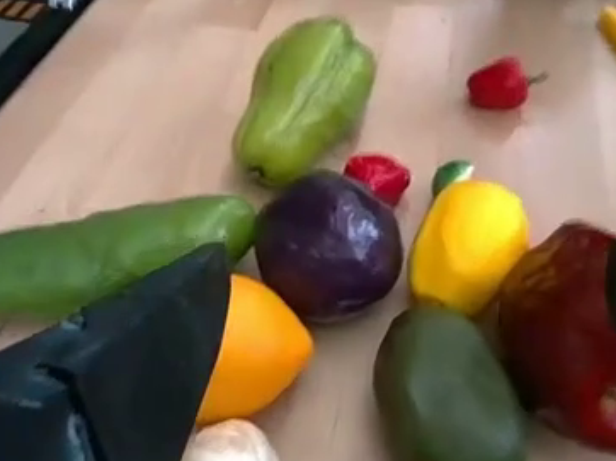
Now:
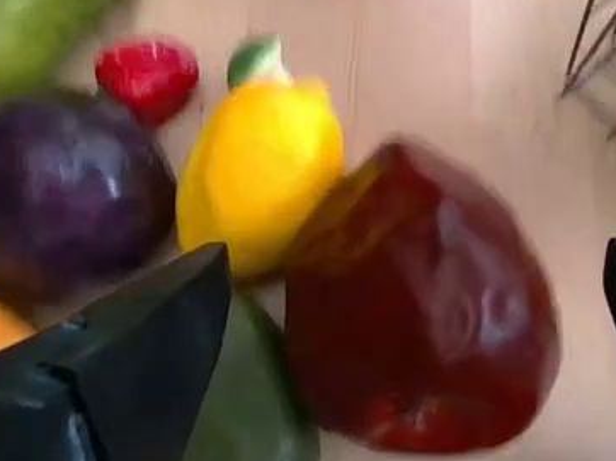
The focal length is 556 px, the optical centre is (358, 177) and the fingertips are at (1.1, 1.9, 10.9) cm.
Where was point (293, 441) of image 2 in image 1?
[516, 422]
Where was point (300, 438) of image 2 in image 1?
[524, 421]
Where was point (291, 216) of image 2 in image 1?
[496, 271]
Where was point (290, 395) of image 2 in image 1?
[515, 389]
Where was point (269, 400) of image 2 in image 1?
[498, 387]
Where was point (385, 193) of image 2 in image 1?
[568, 253]
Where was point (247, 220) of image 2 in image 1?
[470, 268]
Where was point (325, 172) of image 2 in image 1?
[517, 245]
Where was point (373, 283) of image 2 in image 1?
[567, 312]
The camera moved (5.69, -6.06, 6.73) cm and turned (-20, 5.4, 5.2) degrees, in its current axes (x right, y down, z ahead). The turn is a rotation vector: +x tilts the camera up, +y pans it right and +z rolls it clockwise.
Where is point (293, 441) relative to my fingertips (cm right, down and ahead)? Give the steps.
Match in image 1: (516, 422)
Lens distortion: small
Without the rotation = (516, 422) rotated by (20, -5.4, -5.2) degrees = (461, 200)
Shift in y = 200 - 441 = -241 px
Pixels from centre = 200 - 177 = 23 px
Depth = (focal length * move down - pixels from centre * move ahead) / shift = (556 * (-6.06) - 23 * 6.73) / (-241) = (-3369.36 - 154.79) / (-241) = -3524.15 / (-241) = 14.6 cm
Right of the camera = (x - centre x) * depth / focal length = (293 - 358) * 14.6 / 556 = -1.7 cm
Down from the camera = (y - centre y) * depth / focal length = (441 - 177) * 14.6 / 556 = 6.9 cm
Offset = (right, down, depth) - fingertips = (-1.7, 6.9, 14.6) - (1.1, 1.9, 10.9) = (-2.8, 5.0, 3.7) cm
Is that point where the fingertips would close? no
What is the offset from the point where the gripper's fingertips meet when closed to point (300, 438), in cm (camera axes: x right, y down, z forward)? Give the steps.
Match in image 1: (524, 421)
Lens distortion: small
Without the rotation = (524, 421) rotated by (20, -5.4, -5.2) degrees = (468, 198)
Shift in y = 198 - 438 = -240 px
Pixels from centre = 198 - 177 = 21 px
Depth = (focal length * move down - pixels from centre * move ahead) / shift = (556 * (-6.06) - 21 * 6.73) / (-240) = (-3369.36 - 141.33) / (-240) = -3510.69 / (-240) = 14.6 cm
Right of the camera = (x - centre x) * depth / focal length = (300 - 358) * 14.6 / 556 = -1.5 cm
Down from the camera = (y - centre y) * depth / focal length = (438 - 177) * 14.6 / 556 = 6.9 cm
Offset = (right, down, depth) - fingertips = (-1.5, 6.9, 14.6) - (1.1, 1.9, 10.9) = (-2.6, 5.0, 3.7) cm
Is that point where the fingertips would close? no
